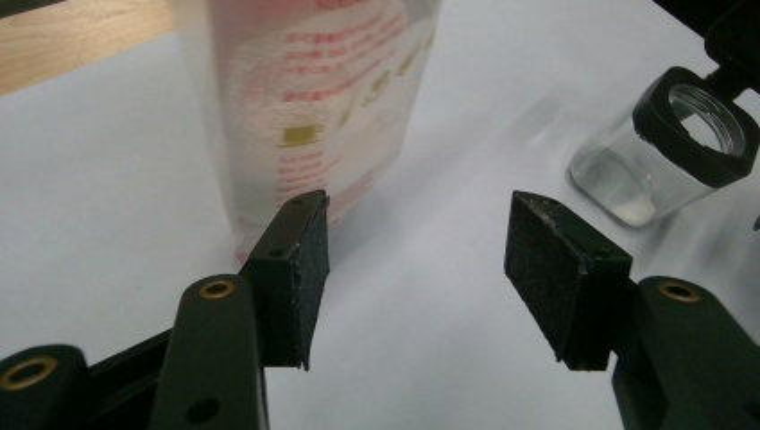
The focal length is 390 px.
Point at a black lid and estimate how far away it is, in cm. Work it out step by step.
Location: (716, 167)
Opposite edges: (647, 91), (751, 168)
Apparent size = sqrt((751 - 647)^2 + (168 - 91)^2) = 129 px
Physical size ≈ 7.5 cm
Distance from the camera = focal length * physical size / apparent size = 390 * 7.5 / 129 = 22.7 cm
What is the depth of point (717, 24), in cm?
25.3
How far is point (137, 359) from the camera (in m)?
0.07
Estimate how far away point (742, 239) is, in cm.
32.9
